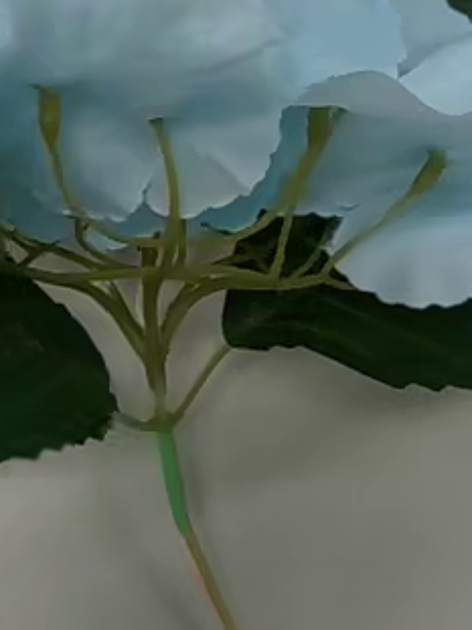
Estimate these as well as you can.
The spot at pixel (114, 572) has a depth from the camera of 21.2cm.
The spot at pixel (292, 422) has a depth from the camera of 21.9cm.
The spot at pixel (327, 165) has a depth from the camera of 14.6cm.
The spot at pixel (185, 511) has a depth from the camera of 21.4cm.
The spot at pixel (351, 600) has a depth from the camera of 23.4cm.
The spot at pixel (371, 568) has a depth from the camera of 23.4cm.
